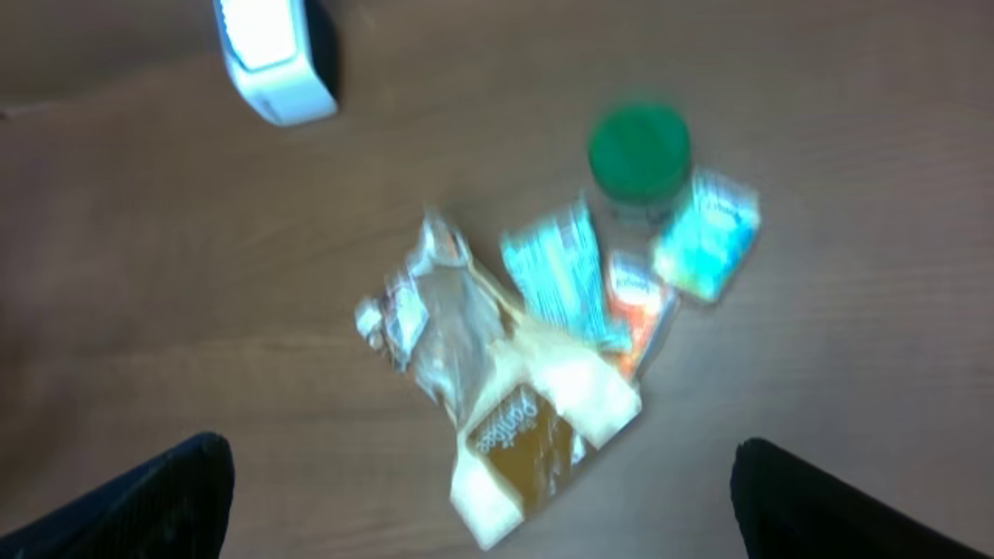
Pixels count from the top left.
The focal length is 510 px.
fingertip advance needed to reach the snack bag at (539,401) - 8 in
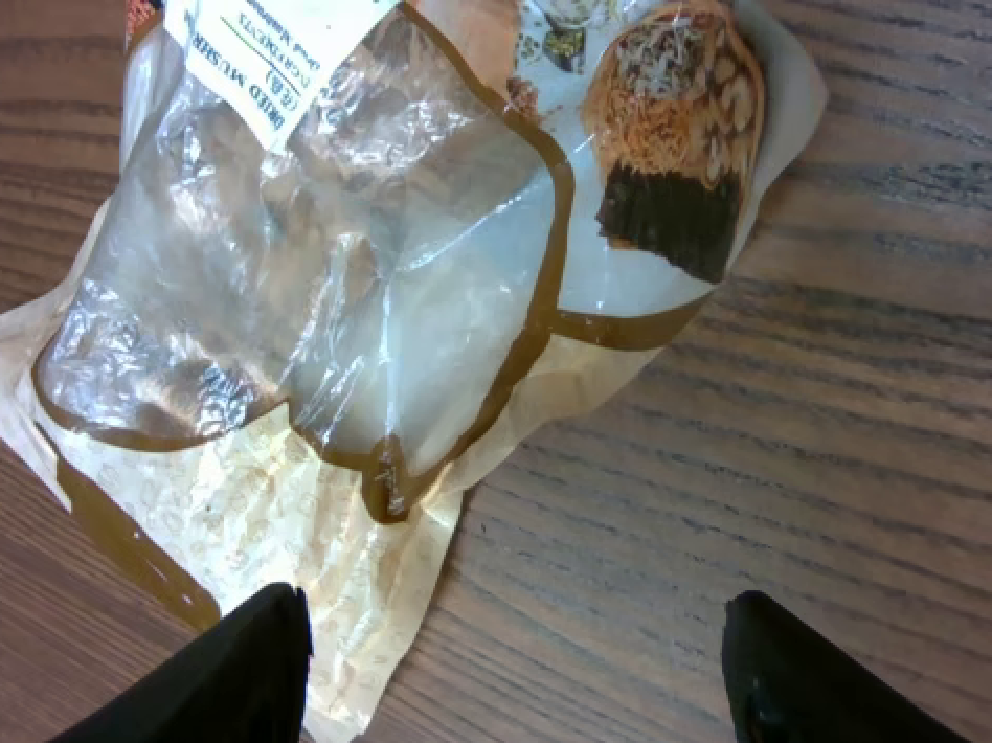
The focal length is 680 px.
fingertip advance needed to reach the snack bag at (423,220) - 2 in
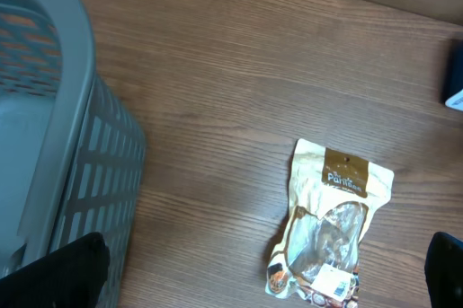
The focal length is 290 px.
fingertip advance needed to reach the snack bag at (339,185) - 11 in
